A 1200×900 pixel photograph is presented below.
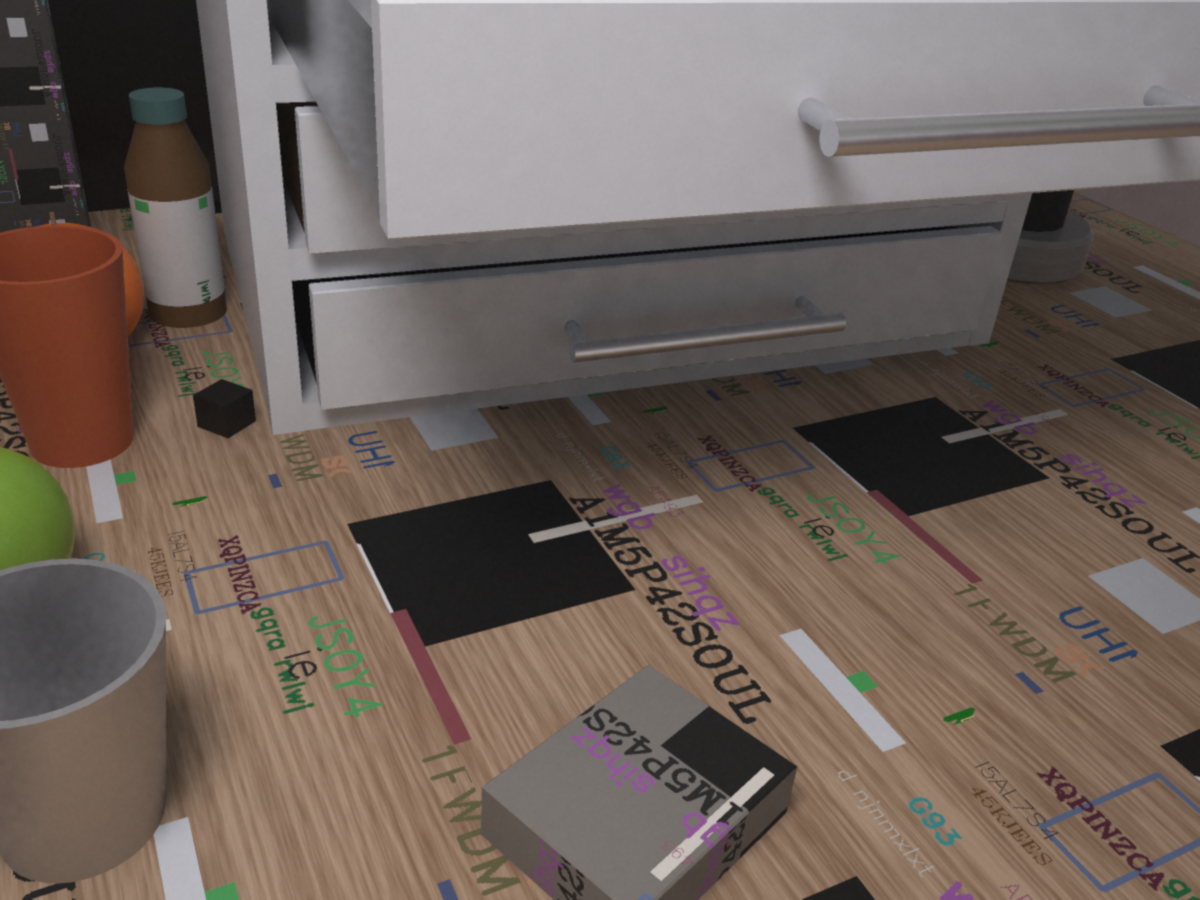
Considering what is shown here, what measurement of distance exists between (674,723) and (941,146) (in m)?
0.219

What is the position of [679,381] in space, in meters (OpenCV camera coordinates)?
(0.049, -0.042, 0.679)

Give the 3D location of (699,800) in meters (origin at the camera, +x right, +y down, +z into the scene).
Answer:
(0.034, 0.120, 0.375)

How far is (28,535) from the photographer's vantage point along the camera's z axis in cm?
43.6

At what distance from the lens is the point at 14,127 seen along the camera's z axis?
0.646m

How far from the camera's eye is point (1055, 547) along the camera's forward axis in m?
0.559

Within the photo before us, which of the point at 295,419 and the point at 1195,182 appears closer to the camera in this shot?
the point at 295,419

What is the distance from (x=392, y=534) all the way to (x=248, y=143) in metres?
0.195

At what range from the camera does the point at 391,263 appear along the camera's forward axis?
1.872 ft

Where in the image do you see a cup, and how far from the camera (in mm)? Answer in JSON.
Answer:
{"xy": [66, 343], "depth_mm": 518}

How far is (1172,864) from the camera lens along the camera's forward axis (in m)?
0.399

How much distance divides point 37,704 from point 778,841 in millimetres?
266

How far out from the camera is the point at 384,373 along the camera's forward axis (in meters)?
0.589

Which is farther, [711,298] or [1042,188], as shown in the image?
[711,298]

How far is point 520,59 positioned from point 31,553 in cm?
28.1

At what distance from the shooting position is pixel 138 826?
367mm

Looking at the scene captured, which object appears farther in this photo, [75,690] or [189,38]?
[189,38]

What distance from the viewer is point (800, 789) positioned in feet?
1.365
